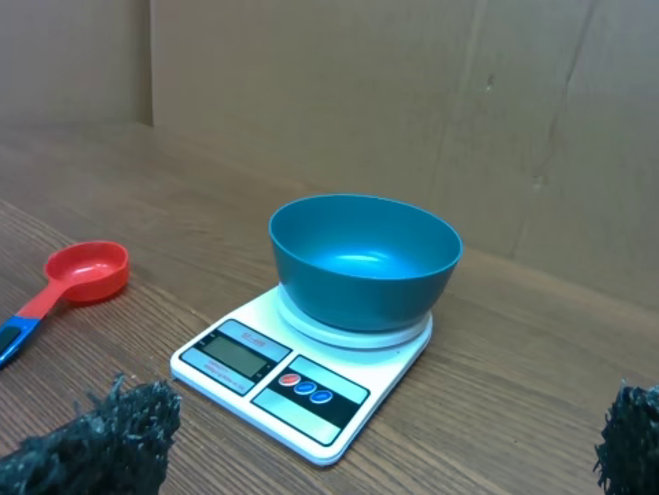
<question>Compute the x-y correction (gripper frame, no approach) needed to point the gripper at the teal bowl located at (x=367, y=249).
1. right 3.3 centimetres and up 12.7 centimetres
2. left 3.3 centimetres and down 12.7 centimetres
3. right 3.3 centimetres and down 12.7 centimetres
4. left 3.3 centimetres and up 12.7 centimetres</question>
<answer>2</answer>
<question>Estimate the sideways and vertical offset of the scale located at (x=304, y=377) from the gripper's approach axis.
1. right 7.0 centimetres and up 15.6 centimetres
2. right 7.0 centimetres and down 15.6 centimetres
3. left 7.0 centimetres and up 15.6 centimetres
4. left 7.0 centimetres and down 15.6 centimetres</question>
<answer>4</answer>
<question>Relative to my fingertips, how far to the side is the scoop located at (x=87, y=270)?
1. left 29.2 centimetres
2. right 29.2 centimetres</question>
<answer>1</answer>
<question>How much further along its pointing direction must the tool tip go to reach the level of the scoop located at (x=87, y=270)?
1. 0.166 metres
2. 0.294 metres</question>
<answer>2</answer>
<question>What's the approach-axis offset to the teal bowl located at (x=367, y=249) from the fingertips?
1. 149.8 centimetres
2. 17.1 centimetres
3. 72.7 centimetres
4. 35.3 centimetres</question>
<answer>4</answer>
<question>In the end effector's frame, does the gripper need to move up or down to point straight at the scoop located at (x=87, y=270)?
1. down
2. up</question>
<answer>1</answer>
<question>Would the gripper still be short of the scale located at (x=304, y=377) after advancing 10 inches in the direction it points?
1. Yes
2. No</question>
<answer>2</answer>
